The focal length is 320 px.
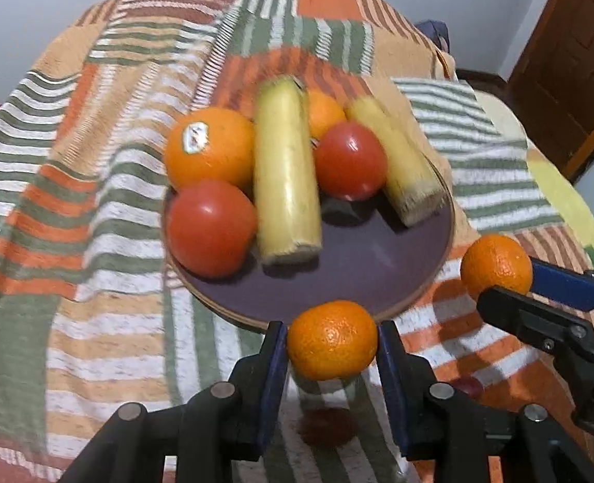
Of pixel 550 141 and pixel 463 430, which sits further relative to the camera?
pixel 550 141

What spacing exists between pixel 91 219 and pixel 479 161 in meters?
0.321

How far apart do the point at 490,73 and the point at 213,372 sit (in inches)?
93.22

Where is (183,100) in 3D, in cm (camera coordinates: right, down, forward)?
(-10.7, -12.9, 26.0)

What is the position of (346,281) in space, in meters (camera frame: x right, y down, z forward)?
(0.028, 0.023, 0.179)

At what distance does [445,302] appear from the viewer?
6.78 inches

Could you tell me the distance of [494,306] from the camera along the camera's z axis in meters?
0.113

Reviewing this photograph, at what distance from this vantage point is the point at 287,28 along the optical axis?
1.194 feet

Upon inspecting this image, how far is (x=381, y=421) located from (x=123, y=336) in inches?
5.52

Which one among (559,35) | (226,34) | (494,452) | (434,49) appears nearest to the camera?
(494,452)

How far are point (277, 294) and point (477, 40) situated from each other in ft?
6.755

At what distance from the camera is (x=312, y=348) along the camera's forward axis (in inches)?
4.07

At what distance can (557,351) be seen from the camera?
82mm

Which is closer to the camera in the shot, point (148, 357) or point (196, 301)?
point (148, 357)

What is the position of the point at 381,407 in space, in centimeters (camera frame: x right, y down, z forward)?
(4.0, 8.3, 14.0)

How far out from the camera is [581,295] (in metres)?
0.108

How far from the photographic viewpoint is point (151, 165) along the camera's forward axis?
0.216 meters

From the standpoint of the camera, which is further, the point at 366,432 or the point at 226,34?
the point at 226,34

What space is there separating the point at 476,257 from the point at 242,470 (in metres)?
0.145

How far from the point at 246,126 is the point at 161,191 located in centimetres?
7.9

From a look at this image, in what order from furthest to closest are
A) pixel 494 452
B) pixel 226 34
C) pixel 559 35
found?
pixel 559 35, pixel 226 34, pixel 494 452

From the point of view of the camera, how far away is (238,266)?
0.166 m

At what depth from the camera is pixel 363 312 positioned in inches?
4.37
